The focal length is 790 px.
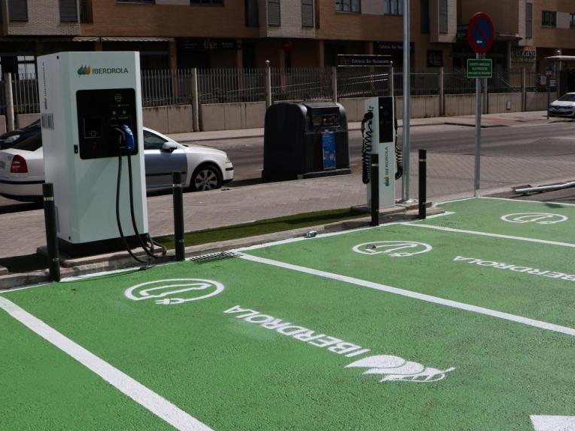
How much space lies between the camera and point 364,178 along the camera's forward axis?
473 inches

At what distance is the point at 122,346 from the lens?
5.89 m

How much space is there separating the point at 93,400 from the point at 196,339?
1.28 m

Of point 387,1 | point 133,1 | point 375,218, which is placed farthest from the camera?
point 387,1

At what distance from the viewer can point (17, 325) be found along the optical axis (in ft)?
21.2

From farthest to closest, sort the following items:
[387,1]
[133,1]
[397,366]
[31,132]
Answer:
[387,1], [133,1], [31,132], [397,366]

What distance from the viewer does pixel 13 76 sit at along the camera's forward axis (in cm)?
3133

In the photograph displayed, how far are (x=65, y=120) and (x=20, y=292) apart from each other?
6.10ft

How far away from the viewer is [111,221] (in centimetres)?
859

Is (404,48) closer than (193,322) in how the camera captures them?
No

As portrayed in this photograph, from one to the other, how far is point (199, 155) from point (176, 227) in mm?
6725

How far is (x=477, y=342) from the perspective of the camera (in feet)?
19.3

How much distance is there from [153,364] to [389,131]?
22.4 feet

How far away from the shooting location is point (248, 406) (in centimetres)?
474

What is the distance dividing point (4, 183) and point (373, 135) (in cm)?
659

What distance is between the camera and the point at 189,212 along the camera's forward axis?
1252 cm

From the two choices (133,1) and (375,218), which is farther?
(133,1)

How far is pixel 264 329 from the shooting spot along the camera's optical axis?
6240 mm

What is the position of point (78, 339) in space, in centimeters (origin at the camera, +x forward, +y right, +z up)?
(609, -161, -96)

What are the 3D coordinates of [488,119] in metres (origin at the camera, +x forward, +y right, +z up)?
(44.28, 11.21, 5.37)

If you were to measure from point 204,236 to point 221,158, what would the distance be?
19.4ft

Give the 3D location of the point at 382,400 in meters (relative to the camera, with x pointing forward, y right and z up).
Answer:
(4.80, 0.57, -1.12)
